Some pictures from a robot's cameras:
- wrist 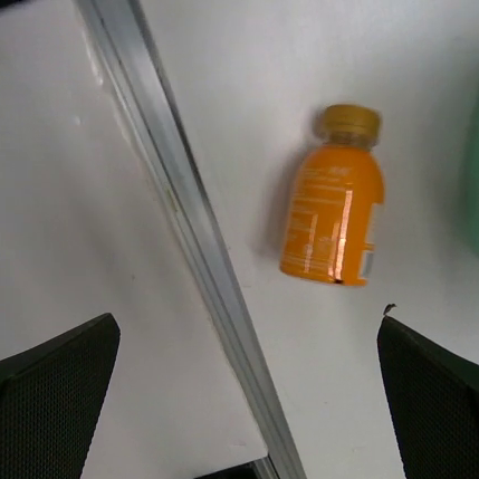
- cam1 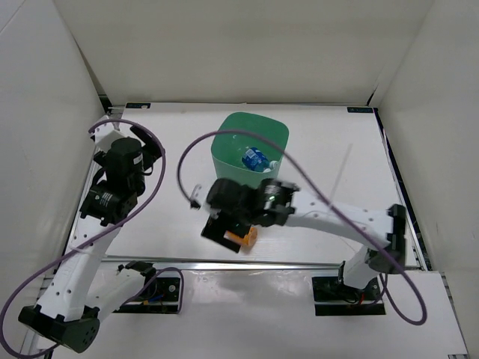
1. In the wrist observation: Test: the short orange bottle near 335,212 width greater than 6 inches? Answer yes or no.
no
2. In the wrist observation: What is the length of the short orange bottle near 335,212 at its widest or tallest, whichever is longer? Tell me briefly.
Somewhere around 4.5 inches.
